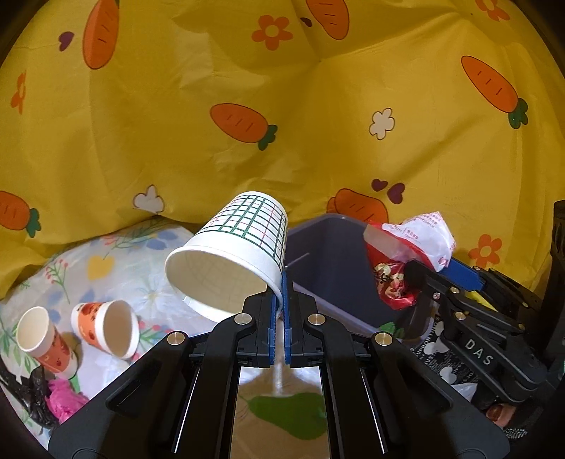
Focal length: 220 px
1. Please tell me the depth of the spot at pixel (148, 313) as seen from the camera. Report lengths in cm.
The camera is 23.1 cm from the spot at pixel (148, 313).
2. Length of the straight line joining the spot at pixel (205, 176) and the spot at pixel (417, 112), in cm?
roughly 44.9 cm
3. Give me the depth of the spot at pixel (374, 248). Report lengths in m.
It's roughly 0.166 m from the lens.
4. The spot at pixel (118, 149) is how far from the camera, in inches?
Its depth is about 9.1 in.
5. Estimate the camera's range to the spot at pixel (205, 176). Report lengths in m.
About 0.425 m.
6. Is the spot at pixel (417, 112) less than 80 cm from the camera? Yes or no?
yes
